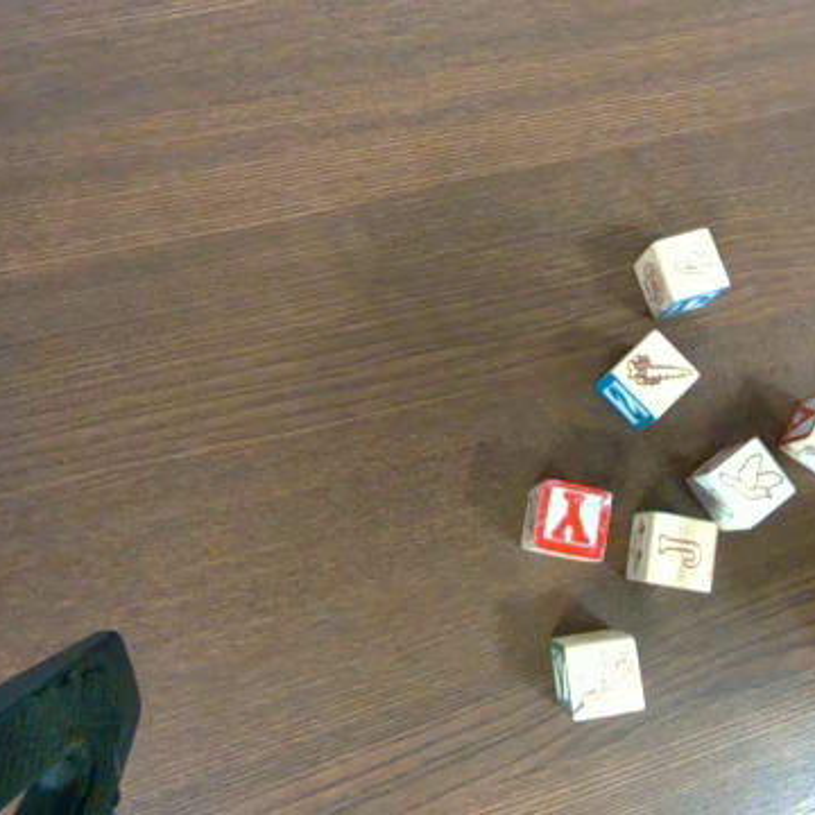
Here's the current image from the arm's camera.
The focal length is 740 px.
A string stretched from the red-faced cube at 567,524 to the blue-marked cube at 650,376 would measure 7.7 cm.
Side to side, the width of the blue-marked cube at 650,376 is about 3.9 cm.
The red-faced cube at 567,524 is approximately 3.5 cm in width.
